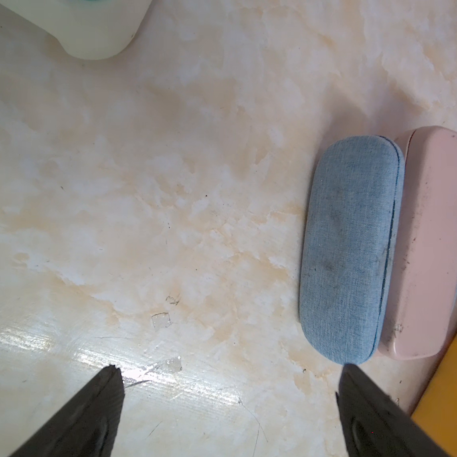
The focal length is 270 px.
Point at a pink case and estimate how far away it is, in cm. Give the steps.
Position in the image: (430, 250)
Edges: (419, 359), (438, 126)
Size in the image = sqrt((438 - 419)**2 + (359 - 126)**2) = 234 px
True size ~ 15.9 cm
Depth = focal length * true size / size in the image = 270 * 15.9 / 234 = 18.3 cm
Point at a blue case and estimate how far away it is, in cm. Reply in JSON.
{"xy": [350, 254], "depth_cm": 18.5}
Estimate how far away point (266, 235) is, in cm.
21.1
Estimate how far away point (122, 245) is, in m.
0.173
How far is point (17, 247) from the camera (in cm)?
15.2
